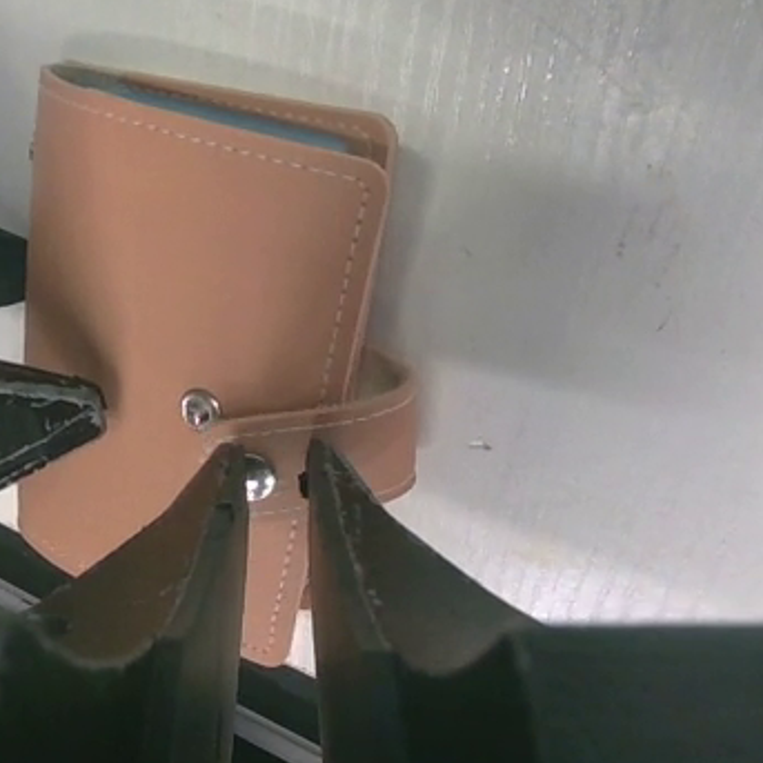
Q: Tell me if the tan wallet is further right than the fingers.
A: no
Q: How far forward along the gripper's pointing direction does the tan wallet sit relative to the gripper's fingertips?
A: around 32 mm
